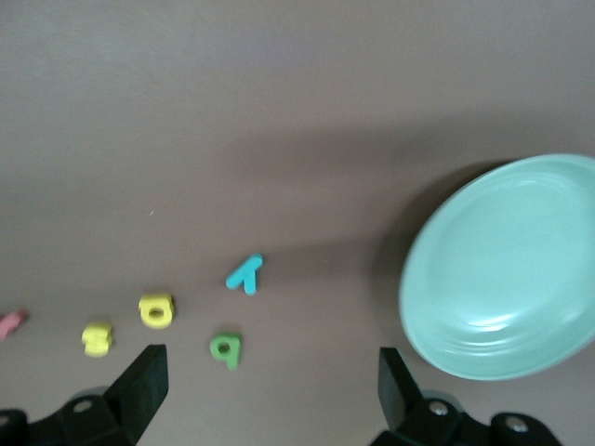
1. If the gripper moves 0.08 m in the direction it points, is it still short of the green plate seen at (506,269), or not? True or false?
true
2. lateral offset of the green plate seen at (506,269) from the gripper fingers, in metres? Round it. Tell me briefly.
Estimate: 0.19 m right.
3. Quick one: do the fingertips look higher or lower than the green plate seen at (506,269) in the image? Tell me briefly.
The fingertips are lower in the image.
